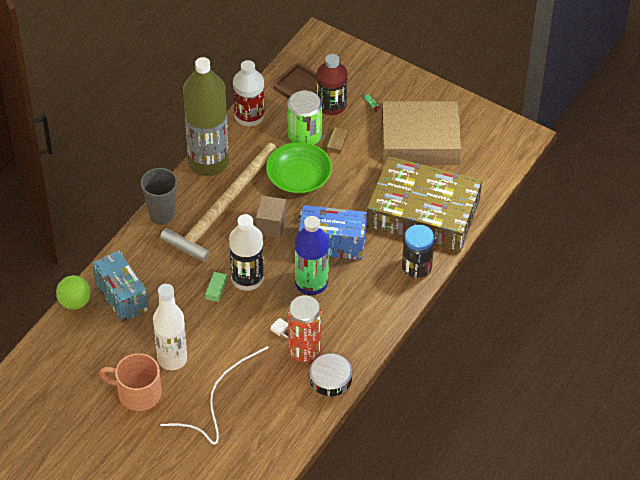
Tell me the distance from the viewpoint to the spot at (243, 251). Answer: 394 cm
Report the depth value at the can near (305, 117). Answer: 420 cm
Along the viewing direction, how far away is the cup near (160, 194)? Answer: 415 cm
Less than 600 cm between the lens and the jar near (418, 251)? Return a boolean. Answer: true
Quick one: depth of the spot at (54, 160)? Answer: 535 cm
I need to know if the spot at (316, 107) is closer than 700 cm to the camera. Return a boolean. Answer: true
Could you estimate how far the spot at (500, 188) is from the camera? Answer: 421 cm
I'm trying to figure out if the spot at (469, 263) or the spot at (446, 105) is closer to the camera. Which? Answer: the spot at (446, 105)
